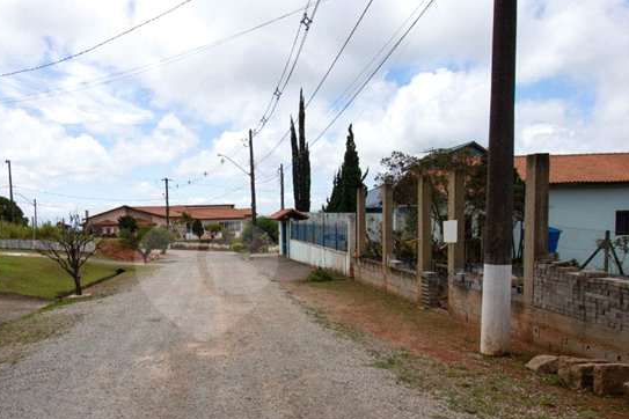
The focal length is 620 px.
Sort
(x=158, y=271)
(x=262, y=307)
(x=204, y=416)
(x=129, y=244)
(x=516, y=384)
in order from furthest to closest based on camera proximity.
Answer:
(x=129, y=244) > (x=158, y=271) > (x=262, y=307) > (x=516, y=384) > (x=204, y=416)

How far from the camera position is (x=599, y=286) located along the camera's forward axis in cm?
833

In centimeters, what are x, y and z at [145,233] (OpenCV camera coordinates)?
(-1160, 162, 4147)

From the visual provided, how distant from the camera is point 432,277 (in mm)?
13987

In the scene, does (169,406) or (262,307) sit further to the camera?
(262,307)

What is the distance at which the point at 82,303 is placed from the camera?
1499 centimetres

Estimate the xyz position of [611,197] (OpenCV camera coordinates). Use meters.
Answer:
(11.47, -0.29, 27.30)

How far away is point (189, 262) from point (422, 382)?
28.6 metres

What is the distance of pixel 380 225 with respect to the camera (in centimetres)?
2130

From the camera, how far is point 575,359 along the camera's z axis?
7.34 meters

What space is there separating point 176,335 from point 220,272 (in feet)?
51.4

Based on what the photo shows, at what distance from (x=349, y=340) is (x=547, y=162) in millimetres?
3901

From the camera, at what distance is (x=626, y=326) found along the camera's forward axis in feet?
25.6

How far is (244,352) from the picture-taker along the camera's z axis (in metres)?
8.59

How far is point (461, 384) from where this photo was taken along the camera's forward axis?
23.3 ft

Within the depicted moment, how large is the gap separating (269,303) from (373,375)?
7465 mm

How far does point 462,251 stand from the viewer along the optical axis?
12.9 meters

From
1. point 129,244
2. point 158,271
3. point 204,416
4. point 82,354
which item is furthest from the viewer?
point 129,244

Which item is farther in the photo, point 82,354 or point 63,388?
point 82,354

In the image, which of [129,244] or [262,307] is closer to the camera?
[262,307]

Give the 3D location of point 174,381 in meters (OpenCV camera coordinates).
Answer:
(-1.61, 1.99, 6.86)

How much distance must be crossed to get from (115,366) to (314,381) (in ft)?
8.68

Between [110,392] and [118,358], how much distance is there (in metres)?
1.87
